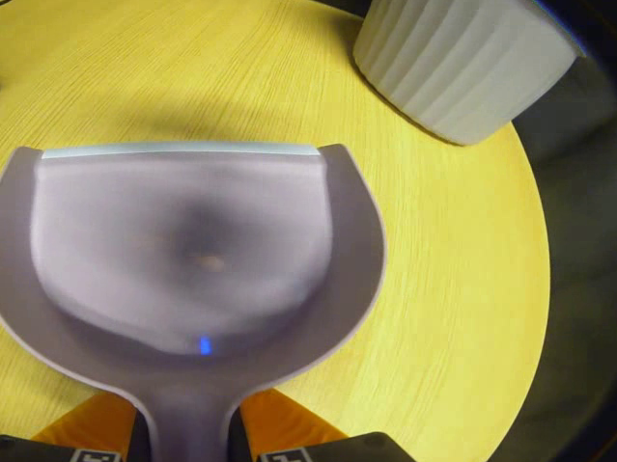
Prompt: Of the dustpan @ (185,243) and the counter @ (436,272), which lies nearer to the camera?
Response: dustpan

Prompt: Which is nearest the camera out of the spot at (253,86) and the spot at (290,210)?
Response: spot at (290,210)

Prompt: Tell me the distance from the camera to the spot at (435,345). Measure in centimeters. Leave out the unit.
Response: 21.6

